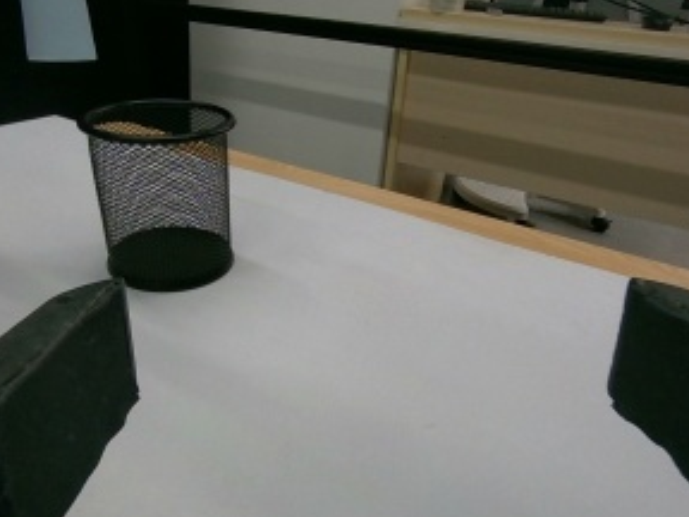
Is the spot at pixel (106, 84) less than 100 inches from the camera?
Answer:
yes
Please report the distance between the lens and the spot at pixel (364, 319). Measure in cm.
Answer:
approximately 31.2 centimeters
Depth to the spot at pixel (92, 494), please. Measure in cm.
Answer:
approximately 19.1 centimeters
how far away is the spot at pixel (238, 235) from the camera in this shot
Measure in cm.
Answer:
approximately 39.7 centimeters
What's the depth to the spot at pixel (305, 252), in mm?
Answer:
approximately 380 millimeters
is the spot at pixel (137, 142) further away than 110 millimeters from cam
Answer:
yes
